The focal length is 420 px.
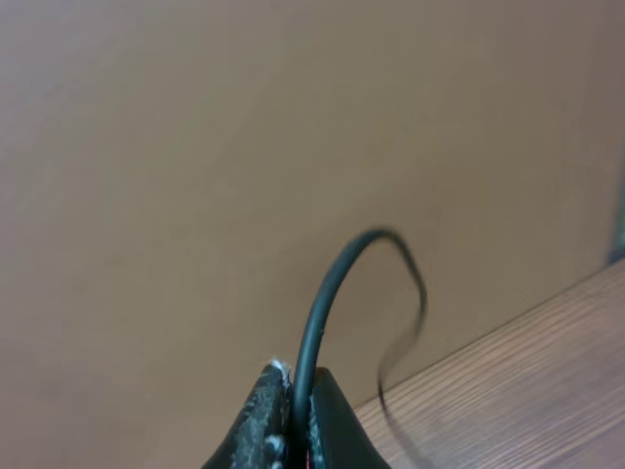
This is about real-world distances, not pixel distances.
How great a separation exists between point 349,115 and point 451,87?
0.100 meters

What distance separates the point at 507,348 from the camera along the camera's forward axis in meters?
0.585

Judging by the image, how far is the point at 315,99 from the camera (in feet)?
1.130

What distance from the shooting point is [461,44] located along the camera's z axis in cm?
36.2

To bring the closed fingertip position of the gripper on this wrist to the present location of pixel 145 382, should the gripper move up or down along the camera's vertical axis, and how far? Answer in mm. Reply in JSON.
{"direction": "down", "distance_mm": 123}

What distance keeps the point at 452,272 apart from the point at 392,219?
0.131m

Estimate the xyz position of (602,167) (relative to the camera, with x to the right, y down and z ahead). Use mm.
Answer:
(347, -80, 506)

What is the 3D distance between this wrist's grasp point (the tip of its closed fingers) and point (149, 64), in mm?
270

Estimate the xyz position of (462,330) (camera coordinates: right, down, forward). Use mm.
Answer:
(207, 132, 584)

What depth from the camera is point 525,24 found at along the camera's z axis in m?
0.371

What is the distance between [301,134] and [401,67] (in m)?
0.102

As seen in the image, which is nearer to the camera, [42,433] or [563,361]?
[42,433]

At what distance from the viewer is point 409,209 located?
44.0 centimetres

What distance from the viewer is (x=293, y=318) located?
18.42 inches

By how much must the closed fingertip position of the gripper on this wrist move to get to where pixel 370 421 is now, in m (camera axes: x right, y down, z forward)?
(0.081, 0.223, 0.486)

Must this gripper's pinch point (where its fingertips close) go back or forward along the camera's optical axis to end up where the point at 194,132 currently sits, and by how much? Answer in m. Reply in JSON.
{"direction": "forward", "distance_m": 0.230}

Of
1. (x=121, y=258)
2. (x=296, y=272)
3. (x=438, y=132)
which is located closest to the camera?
(x=121, y=258)

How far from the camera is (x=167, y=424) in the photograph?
1.611ft

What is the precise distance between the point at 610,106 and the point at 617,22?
0.288ft

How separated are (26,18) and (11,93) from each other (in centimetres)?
4.9

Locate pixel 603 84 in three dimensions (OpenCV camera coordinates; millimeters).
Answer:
(303, -157, 438)

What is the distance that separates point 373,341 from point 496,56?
1.133 feet

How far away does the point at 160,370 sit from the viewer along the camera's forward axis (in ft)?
1.457

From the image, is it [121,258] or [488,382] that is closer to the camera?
[121,258]

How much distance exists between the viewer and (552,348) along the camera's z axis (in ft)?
1.843

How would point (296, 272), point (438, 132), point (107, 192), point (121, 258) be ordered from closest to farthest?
point (107, 192)
point (121, 258)
point (438, 132)
point (296, 272)
